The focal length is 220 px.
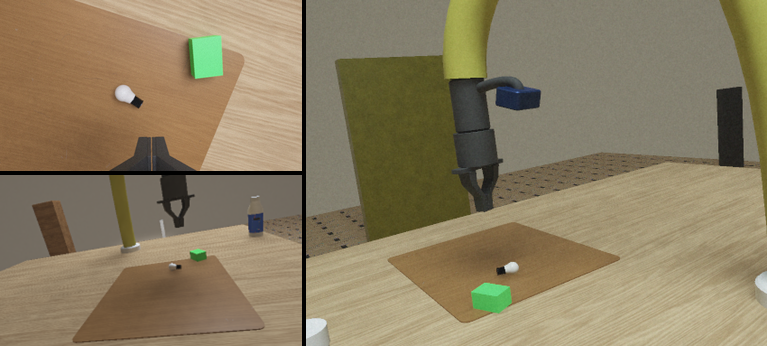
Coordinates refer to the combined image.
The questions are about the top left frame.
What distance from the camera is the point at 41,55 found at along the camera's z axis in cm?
25.0

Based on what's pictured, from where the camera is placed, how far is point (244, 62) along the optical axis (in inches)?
10.04

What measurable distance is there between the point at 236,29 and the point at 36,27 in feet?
0.727

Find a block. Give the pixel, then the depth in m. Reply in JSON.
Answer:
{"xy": [206, 56], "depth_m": 0.228}

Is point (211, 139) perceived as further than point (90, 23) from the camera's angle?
Yes

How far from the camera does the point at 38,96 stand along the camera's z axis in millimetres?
263

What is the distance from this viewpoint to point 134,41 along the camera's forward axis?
247mm

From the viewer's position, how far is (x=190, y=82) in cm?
25.9

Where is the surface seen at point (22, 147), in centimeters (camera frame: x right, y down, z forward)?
(-16.3, 8.0, 28.0)

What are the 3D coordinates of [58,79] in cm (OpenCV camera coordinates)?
(-10.9, -0.7, 25.7)

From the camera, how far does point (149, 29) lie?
244mm

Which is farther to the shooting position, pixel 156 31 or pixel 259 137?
pixel 259 137

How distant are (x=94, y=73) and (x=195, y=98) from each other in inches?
4.83

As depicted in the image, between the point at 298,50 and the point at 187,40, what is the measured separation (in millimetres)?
128

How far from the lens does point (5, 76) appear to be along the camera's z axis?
0.840 ft

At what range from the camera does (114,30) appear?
24.3cm

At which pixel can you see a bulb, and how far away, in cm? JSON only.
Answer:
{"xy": [128, 96], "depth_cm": 24.5}

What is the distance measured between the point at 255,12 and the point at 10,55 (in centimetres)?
27.9
